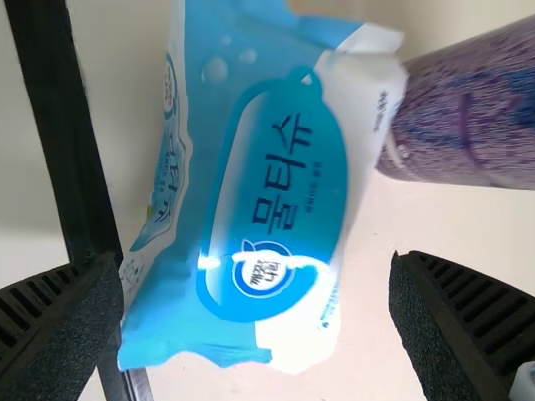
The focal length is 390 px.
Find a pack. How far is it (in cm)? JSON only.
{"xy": [283, 199], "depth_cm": 11.9}
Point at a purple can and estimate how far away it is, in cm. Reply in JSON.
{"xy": [513, 111], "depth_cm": 11.5}
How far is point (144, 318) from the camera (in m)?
0.125
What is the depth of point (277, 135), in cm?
11.5
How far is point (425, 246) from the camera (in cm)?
22.1
